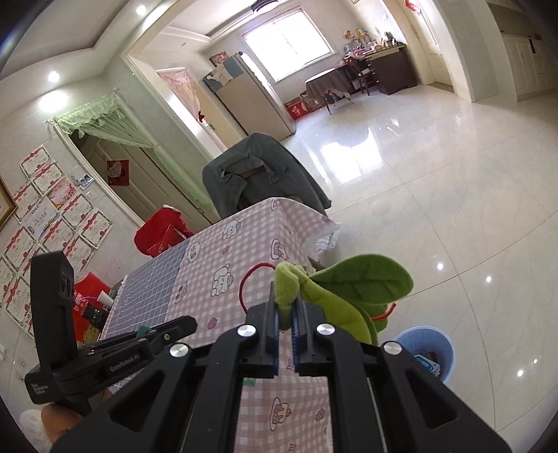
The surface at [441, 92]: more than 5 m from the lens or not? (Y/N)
N

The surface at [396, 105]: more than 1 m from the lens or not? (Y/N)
Y

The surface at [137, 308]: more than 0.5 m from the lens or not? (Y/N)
Y

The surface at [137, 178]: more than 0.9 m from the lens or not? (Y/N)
Y

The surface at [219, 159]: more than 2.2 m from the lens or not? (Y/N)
N

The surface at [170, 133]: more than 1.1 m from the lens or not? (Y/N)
Y

